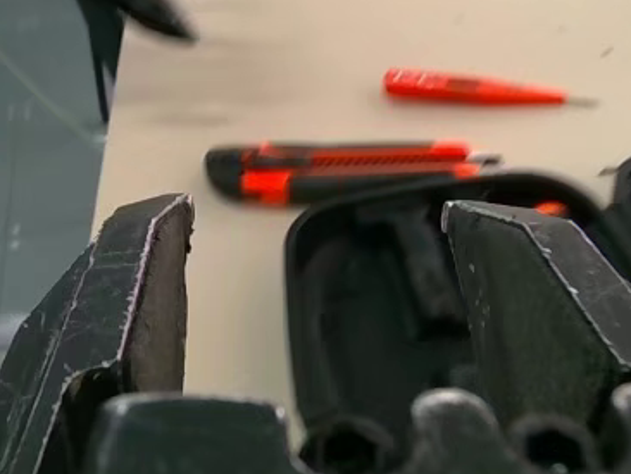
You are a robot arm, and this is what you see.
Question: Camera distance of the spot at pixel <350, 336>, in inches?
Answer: Approximately 11.1 in

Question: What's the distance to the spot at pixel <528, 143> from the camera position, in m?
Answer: Approximately 0.373 m

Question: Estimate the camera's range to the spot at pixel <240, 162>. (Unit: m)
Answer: Approximately 0.344 m

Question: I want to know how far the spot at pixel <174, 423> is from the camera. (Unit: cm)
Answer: Approximately 6.2 cm

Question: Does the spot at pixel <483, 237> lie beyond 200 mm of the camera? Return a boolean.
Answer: False

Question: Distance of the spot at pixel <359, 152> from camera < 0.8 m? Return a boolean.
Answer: True

